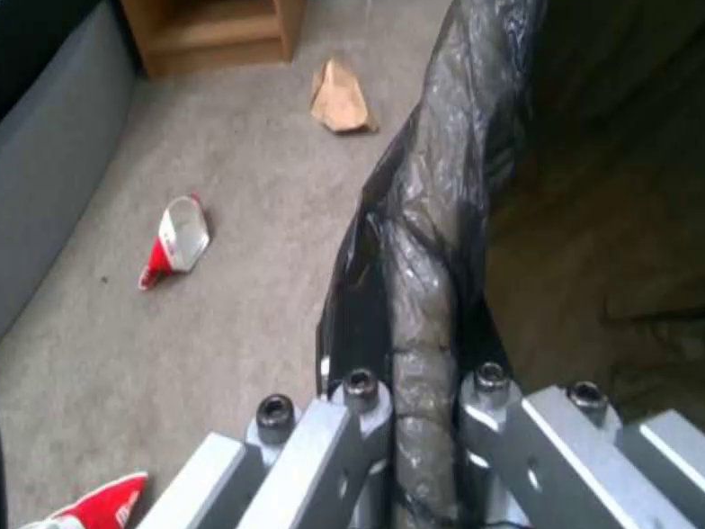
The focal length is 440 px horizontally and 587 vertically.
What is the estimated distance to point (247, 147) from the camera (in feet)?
3.138

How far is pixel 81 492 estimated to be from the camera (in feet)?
1.928

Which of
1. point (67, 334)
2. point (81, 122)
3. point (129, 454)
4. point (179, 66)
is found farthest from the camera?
point (179, 66)

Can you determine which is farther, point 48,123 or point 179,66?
point 179,66

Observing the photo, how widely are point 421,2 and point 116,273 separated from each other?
948 mm

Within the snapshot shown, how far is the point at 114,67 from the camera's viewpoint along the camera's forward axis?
100.4 centimetres

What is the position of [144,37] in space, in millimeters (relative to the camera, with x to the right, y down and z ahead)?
(-524, -429, 1117)

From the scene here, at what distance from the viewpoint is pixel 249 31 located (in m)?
1.143

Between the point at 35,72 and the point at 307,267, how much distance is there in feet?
1.909

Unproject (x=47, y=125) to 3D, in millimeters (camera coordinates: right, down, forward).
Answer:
(-565, -193, 823)

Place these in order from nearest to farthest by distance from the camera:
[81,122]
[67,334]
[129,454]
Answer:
[129,454], [67,334], [81,122]

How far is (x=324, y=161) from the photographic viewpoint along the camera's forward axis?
895 mm

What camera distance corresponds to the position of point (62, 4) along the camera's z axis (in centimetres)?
87.5

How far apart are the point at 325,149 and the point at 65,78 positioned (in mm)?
512

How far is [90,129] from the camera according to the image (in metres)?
0.926

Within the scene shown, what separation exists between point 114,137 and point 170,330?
0.478 metres

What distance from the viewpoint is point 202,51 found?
116.7 centimetres

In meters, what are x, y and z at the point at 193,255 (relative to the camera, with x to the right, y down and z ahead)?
(-0.277, -0.010, 0.777)

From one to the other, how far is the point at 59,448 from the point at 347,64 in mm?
840

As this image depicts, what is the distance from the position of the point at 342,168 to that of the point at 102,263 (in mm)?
464

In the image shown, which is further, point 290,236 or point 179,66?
point 179,66

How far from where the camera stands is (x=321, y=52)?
1144 mm

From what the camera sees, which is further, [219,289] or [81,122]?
[81,122]
